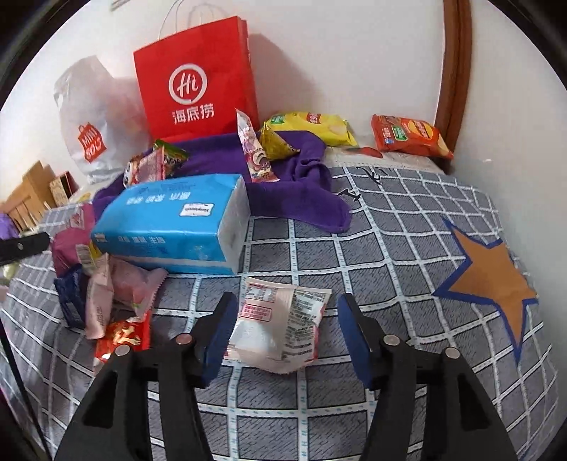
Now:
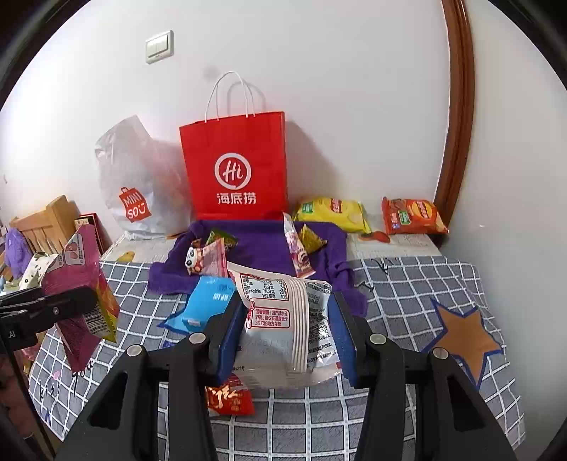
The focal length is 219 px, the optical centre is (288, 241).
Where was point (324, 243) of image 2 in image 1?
[296, 152]
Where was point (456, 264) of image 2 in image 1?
[468, 188]
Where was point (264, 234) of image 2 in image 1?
[223, 148]
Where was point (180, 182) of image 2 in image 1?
[138, 112]
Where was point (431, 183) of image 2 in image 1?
[430, 106]
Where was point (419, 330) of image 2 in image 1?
[431, 256]
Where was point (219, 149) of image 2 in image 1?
[173, 63]
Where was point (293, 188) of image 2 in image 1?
[263, 104]
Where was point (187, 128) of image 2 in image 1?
[141, 51]
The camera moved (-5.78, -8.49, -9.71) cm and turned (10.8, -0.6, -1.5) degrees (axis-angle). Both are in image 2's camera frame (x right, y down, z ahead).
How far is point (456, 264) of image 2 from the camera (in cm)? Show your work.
Same point in image 1: (468, 188)
Lens distortion: too large to triangulate
Depth by eye: about 39.3 cm
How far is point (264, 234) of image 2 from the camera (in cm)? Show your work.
Same point in image 1: (223, 148)
Lens distortion: too large to triangulate
Depth by eye: about 49.7 cm
